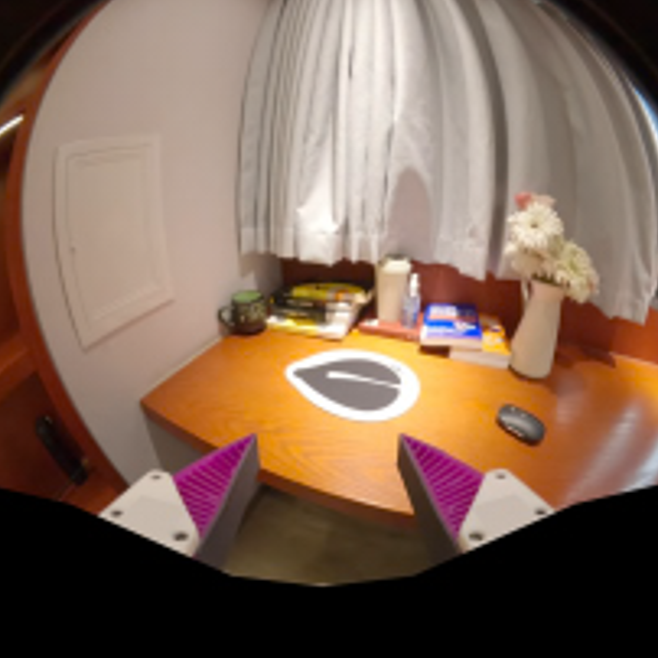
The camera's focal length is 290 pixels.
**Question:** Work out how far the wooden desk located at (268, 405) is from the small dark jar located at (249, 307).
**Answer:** 0.284m.

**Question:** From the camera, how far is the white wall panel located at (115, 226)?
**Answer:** 0.361m.

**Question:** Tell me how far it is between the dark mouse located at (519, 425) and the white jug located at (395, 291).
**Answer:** 0.432m.

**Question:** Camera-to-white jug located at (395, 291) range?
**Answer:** 0.692m.

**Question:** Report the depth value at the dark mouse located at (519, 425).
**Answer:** 0.382m.

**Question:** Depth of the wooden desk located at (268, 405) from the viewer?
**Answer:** 0.487m.

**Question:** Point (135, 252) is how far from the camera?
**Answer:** 0.417m.

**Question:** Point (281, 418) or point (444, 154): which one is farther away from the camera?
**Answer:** Point (444, 154).

